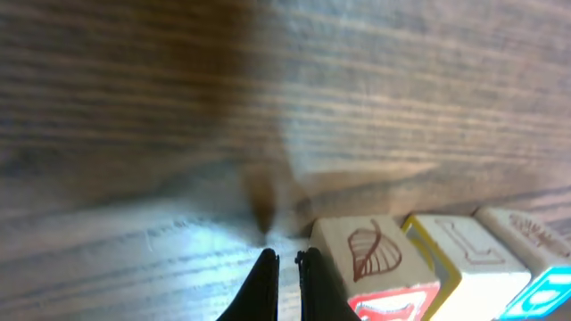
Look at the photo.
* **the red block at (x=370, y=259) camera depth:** 3 inches
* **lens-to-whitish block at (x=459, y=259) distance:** 4 inches
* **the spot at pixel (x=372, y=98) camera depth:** 3 inches
